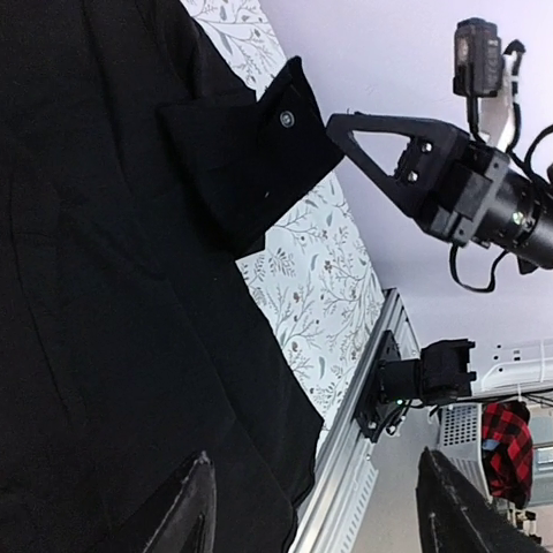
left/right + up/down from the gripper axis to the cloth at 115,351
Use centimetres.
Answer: left by 13, then down by 6
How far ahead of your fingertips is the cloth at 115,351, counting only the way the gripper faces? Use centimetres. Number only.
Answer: 12
